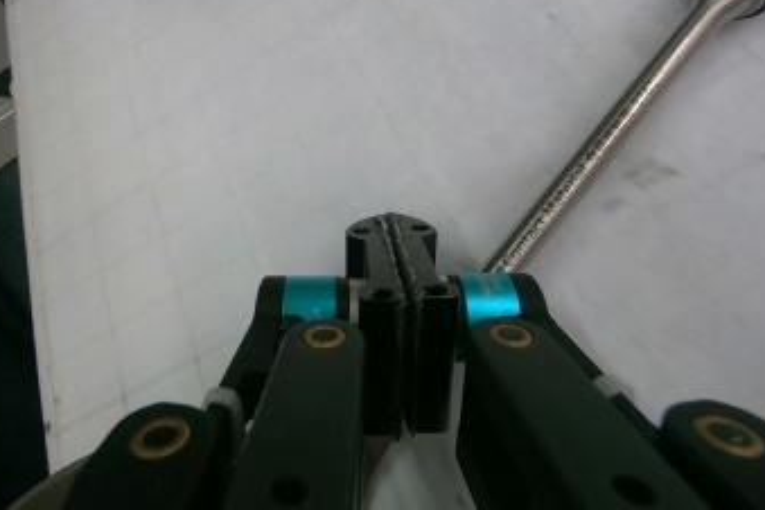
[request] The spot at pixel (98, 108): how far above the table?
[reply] 0.0 centimeters
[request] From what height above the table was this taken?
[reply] 10.7 centimeters
